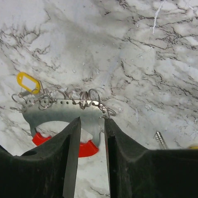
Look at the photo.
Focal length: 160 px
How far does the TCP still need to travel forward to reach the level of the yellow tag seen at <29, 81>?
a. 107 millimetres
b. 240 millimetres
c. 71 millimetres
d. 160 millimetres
a. 107 millimetres
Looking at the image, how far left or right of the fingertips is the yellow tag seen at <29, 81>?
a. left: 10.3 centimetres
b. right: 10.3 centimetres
a. left: 10.3 centimetres
